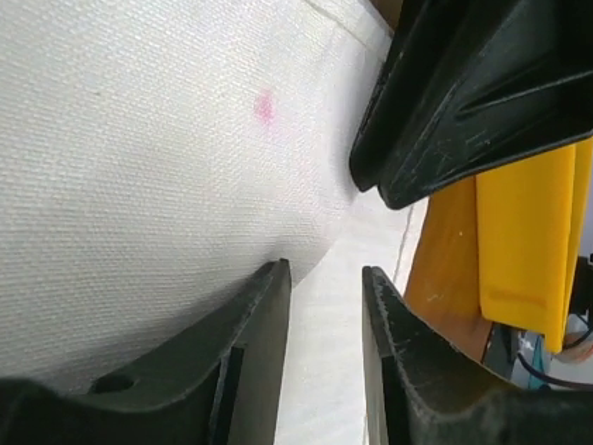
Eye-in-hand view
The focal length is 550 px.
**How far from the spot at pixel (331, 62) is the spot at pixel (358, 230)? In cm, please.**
6.3

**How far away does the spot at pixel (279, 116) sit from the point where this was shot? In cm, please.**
14.7

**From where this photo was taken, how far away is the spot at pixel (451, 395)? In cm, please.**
6.7

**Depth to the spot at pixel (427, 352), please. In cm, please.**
8.6

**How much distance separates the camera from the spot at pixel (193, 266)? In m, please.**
0.128

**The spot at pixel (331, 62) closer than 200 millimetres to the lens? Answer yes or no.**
yes

